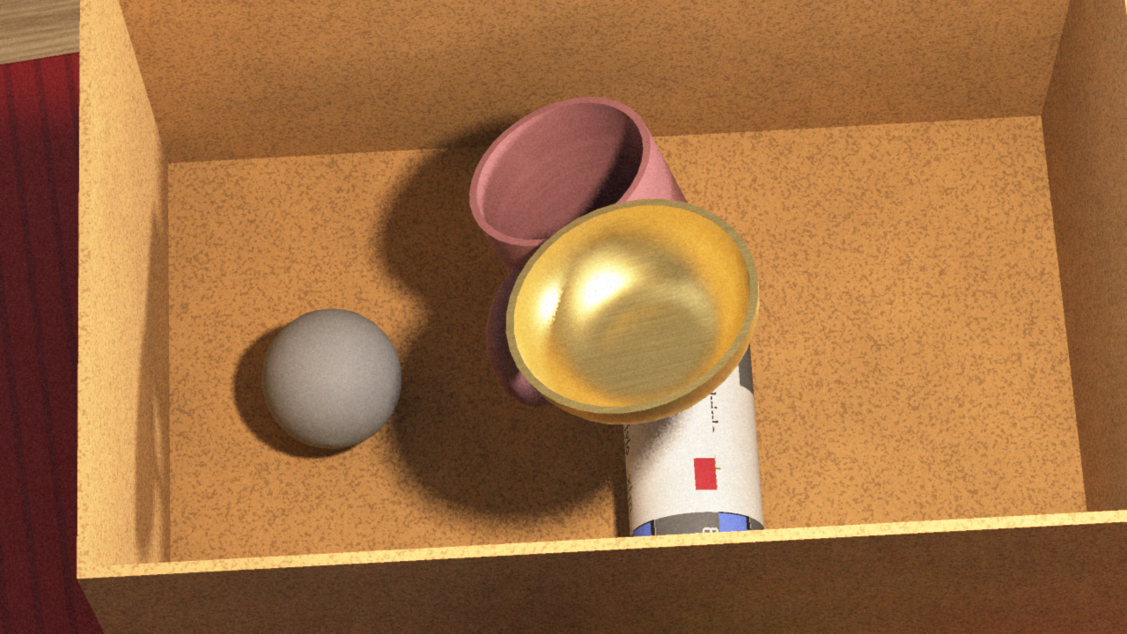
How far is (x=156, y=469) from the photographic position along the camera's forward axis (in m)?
1.335

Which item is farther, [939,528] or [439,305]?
[439,305]

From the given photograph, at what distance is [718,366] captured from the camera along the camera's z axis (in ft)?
3.893

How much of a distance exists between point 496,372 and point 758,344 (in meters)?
0.168

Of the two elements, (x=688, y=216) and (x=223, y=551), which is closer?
(x=688, y=216)

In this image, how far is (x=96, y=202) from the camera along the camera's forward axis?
1.203m

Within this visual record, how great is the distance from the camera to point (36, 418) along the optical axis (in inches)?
54.85

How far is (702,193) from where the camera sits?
56.01 inches

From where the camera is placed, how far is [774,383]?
54.69 inches

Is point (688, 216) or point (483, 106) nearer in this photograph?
point (688, 216)

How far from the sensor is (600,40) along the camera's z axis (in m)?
1.348

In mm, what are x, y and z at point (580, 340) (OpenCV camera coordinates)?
(6, 9, 1242)

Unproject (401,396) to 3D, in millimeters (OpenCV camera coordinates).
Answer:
(-67, 33, 1390)

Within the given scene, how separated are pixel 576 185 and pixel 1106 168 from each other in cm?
20.7

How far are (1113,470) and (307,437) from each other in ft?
1.046

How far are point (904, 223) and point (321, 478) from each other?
0.267m

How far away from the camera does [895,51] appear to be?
137.0cm
